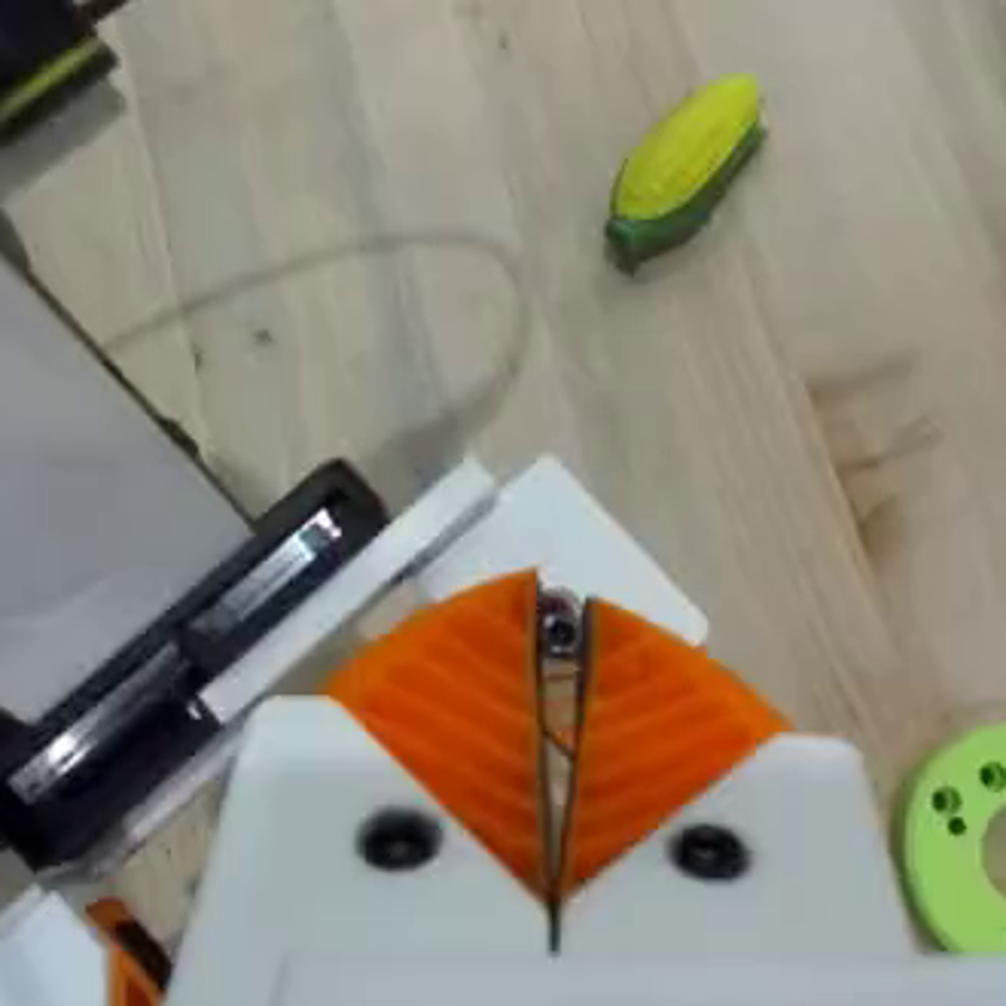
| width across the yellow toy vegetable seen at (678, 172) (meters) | 0.04 |
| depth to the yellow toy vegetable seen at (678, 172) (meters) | 0.42 |
